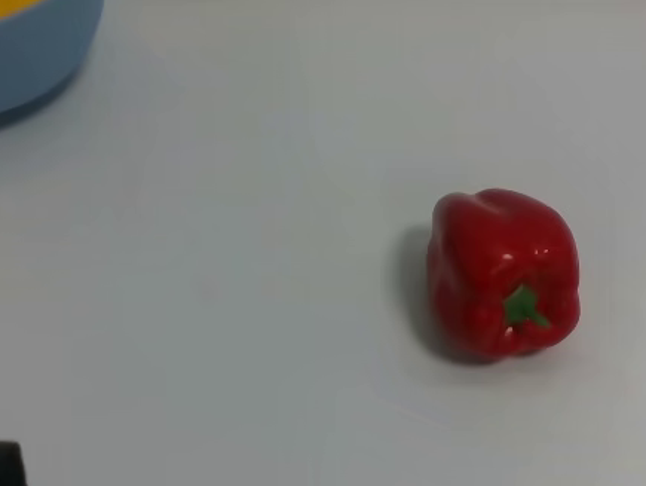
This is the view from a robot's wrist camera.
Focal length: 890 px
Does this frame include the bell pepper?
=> Yes.
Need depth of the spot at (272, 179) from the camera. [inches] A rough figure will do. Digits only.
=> 21
